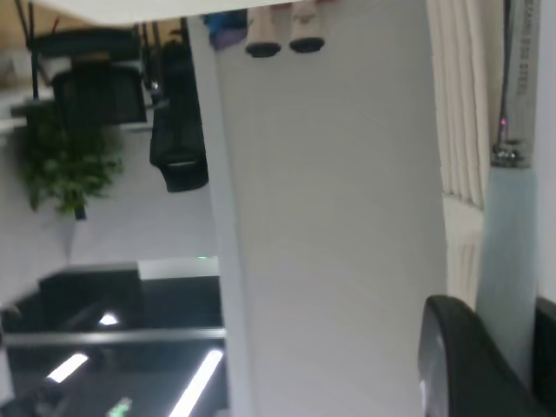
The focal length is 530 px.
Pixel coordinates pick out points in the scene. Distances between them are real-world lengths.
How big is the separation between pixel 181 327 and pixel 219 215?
135.99 inches

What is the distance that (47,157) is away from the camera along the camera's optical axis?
4774 millimetres

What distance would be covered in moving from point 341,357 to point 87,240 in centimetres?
387.4

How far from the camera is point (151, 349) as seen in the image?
4.461 metres

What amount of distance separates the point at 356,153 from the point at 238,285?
0.565 m

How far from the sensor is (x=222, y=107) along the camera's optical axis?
161.0cm

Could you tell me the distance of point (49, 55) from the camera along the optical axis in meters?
3.142

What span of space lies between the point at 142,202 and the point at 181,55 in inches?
70.96

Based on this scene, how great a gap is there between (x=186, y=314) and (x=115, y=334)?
66.8 cm

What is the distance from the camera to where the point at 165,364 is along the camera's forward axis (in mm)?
4460

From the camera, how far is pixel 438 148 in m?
1.528

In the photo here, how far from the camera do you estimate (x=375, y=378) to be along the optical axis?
5.564ft

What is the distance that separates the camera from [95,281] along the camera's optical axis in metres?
5.047

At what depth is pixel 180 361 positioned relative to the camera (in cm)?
443.4

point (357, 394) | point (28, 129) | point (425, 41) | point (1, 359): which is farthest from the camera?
point (28, 129)

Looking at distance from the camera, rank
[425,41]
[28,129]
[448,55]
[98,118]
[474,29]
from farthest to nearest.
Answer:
[28,129] → [98,118] → [425,41] → [448,55] → [474,29]

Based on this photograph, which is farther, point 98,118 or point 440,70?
point 98,118

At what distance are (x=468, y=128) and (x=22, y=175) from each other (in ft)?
14.826

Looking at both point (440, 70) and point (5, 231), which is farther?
point (5, 231)

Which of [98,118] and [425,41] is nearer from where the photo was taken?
[425,41]

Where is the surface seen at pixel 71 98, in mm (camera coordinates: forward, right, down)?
(3424, -1352, -743)

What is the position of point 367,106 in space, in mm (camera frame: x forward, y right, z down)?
(1540, 243, -314)

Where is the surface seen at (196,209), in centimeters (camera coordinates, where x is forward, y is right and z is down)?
(479.3, -78.4, -4.6)
